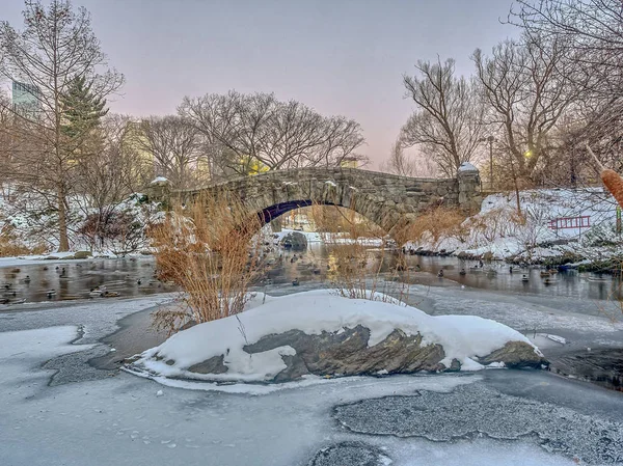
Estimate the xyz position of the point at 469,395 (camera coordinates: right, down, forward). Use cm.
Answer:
(115, 119, 280)

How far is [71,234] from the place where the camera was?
60.2ft

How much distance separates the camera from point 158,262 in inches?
180

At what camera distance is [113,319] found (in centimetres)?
552

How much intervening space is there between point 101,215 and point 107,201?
1804mm

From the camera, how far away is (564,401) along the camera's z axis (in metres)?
2.72

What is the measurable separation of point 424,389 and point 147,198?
64.1 feet

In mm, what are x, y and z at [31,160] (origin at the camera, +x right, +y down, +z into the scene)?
(-10933, -2840, 15008)

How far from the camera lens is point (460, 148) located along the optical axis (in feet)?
103

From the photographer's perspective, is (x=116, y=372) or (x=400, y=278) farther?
(x=400, y=278)

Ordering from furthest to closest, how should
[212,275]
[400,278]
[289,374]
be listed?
[400,278]
[212,275]
[289,374]

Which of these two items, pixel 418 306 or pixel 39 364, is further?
pixel 418 306

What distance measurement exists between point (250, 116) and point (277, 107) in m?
2.33

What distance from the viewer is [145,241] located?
17.5 meters

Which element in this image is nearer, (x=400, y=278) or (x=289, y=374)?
(x=289, y=374)

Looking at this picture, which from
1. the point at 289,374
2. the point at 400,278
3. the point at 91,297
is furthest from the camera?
the point at 400,278

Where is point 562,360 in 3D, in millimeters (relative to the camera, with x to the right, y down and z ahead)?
(2379, 1212, 3645)

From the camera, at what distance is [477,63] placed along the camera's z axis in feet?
76.0

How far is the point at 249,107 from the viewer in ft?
100

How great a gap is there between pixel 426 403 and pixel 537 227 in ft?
41.8

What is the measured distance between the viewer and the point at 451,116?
28.9 m

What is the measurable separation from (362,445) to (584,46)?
13.7 ft

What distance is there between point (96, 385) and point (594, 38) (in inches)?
220
